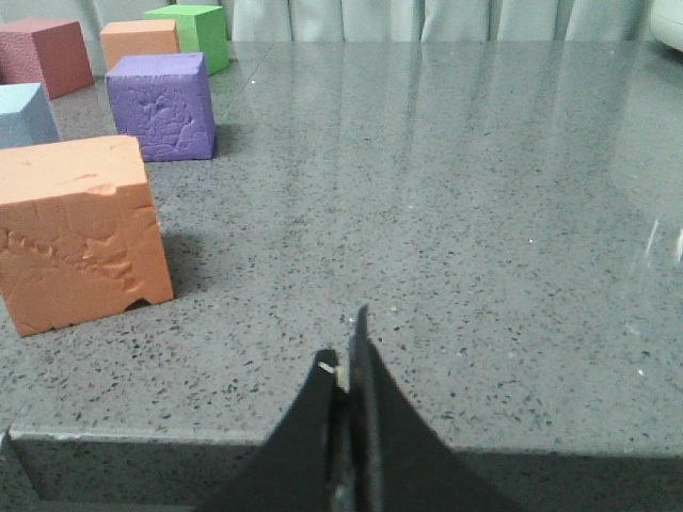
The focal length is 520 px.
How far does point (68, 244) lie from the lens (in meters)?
0.205

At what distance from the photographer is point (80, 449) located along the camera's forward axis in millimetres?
178

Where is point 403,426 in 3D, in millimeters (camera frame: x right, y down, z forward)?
(10, 28, 81)

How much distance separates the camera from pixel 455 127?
42.5cm

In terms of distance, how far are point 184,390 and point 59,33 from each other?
44.0 centimetres

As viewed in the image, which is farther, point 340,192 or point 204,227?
point 340,192

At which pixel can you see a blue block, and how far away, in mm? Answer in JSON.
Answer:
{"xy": [21, 113], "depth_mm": 287}

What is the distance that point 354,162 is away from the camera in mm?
367

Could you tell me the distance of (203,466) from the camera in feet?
0.588

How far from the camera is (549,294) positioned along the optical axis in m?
0.238

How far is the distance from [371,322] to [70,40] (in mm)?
452

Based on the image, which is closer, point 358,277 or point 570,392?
point 570,392

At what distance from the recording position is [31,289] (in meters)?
0.209

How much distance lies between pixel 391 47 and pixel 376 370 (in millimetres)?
644

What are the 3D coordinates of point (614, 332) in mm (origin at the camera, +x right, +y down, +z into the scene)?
(113, 36, 217)

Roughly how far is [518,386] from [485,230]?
11.2cm

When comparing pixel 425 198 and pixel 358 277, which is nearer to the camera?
pixel 358 277

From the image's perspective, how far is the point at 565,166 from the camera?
14.02 inches
